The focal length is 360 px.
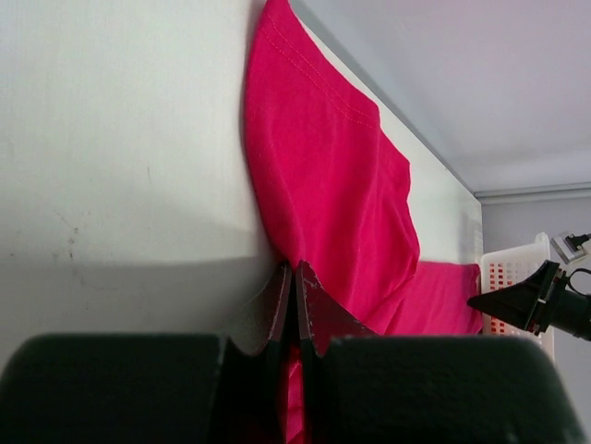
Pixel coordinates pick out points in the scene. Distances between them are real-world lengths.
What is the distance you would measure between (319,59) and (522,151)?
46.2cm

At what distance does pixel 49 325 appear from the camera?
8.4 cm

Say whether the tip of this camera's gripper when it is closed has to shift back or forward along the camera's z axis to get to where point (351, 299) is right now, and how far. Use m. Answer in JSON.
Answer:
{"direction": "forward", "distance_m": 0.046}

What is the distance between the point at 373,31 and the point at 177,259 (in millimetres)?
211

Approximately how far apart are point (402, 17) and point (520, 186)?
0.697 meters

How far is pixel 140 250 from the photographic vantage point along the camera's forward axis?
105 mm

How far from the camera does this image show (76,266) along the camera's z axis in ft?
0.296

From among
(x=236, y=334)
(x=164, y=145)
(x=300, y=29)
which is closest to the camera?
(x=236, y=334)

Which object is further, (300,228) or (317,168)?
(317,168)

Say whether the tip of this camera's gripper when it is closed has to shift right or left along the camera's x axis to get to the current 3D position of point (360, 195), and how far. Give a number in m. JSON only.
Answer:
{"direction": "right", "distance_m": 0.038}

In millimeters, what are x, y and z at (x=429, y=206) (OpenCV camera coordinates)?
(146, -23, 399)

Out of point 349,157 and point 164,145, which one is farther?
point 349,157

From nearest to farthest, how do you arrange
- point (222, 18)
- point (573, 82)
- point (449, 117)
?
point (222, 18) < point (573, 82) < point (449, 117)

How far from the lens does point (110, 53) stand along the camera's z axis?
4.00 inches

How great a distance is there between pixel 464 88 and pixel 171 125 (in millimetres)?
298

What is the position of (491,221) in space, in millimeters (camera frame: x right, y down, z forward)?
(460, -15, 852)

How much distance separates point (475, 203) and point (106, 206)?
711mm

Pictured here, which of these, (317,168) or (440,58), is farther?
(440,58)

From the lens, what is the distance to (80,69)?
0.095 m

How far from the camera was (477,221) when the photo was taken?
70.1cm

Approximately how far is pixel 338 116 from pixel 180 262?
127 millimetres

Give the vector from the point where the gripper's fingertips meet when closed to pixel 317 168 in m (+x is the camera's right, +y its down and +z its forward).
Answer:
(0.012, -0.047, 0.033)

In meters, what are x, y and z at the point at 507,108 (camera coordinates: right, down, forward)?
(0.217, -0.123, 0.370)

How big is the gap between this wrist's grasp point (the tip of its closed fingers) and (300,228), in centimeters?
1.8

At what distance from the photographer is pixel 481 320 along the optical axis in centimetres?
60.3

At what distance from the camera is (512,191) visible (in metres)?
0.814

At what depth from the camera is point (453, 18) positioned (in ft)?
0.758
